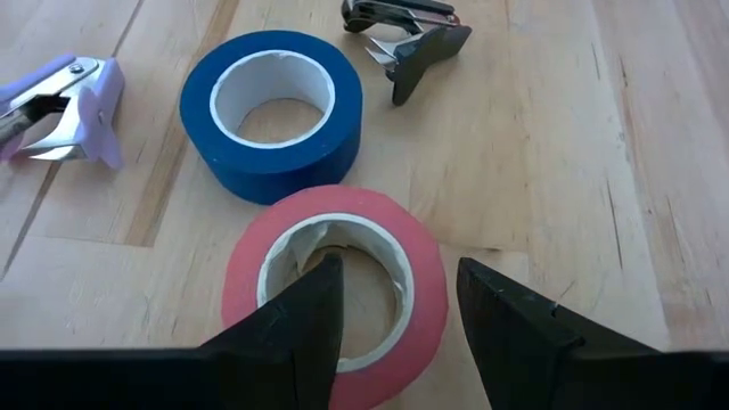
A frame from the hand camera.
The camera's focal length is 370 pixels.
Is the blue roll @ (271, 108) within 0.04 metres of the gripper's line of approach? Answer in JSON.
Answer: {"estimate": false}
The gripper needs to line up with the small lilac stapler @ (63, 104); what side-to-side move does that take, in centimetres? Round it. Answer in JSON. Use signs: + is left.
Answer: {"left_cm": 13}
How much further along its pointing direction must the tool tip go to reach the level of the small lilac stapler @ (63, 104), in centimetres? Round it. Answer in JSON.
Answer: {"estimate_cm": 6}
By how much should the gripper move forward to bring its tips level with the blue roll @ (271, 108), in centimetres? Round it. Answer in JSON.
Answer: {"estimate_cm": 9}
